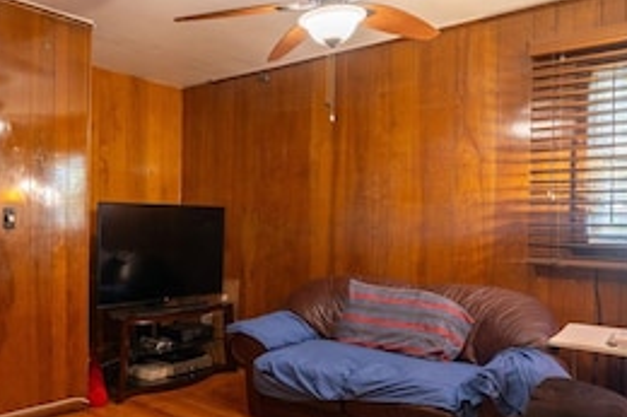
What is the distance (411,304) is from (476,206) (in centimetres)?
76

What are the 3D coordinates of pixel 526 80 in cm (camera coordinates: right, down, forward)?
(117, -76, 378)

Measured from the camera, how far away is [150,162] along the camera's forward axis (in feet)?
15.8

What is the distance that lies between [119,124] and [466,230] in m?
2.76

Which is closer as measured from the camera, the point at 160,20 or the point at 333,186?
the point at 160,20

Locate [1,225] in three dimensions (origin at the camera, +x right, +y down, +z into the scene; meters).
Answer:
(-1.86, 0.10, 2.97)

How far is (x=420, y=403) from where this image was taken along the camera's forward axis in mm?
2951

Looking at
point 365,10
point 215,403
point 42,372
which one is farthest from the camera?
point 215,403

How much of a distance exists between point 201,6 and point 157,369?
253cm

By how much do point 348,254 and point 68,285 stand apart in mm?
2049

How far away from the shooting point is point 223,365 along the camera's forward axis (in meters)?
4.64

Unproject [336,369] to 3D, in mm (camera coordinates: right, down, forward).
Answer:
(74, 886, 3176)

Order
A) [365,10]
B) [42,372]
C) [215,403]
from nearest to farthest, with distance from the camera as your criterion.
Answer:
[365,10] < [42,372] < [215,403]

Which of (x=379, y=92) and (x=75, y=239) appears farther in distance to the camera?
(x=379, y=92)

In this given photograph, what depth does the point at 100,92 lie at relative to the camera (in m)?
4.33

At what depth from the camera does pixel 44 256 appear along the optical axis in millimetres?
3246

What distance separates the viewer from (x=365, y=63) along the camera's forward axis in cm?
428

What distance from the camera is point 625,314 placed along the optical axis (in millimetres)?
3524

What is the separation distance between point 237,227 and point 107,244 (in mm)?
1357

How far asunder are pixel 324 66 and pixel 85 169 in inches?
78.5

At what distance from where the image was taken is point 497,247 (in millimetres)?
3860

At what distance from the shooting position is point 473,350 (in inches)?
138
